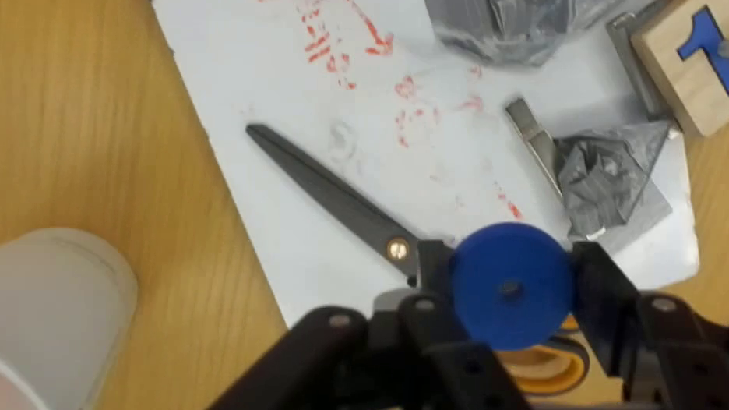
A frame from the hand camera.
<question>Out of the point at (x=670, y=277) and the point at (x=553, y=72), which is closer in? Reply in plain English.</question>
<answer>I'd say the point at (x=553, y=72).</answer>
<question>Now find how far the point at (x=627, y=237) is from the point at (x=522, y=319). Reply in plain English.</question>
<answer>128 mm</answer>
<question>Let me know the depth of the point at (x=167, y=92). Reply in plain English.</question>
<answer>It's 240 mm away.</answer>
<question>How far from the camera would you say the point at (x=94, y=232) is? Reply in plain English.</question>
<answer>Roughly 257 mm from the viewpoint.</answer>
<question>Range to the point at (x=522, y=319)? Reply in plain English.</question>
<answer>Maybe 158 mm.</answer>
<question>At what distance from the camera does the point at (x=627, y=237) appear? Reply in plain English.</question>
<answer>Somewhere near 258 mm.</answer>
